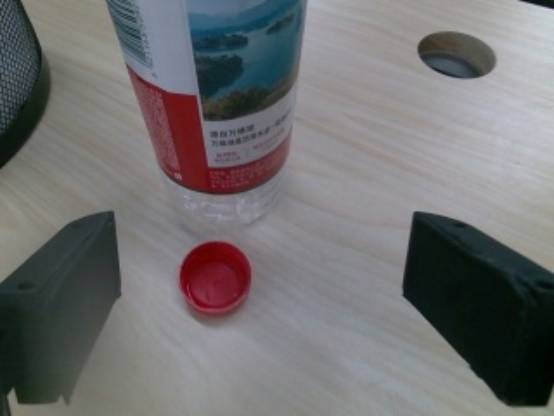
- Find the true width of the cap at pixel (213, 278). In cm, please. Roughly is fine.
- It's about 3 cm across.
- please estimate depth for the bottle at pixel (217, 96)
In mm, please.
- Somewhere near 123 mm.
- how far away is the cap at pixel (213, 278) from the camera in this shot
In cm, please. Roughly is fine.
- Close to 18 cm.
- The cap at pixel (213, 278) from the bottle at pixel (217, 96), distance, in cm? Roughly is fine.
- Somewhere around 9 cm.
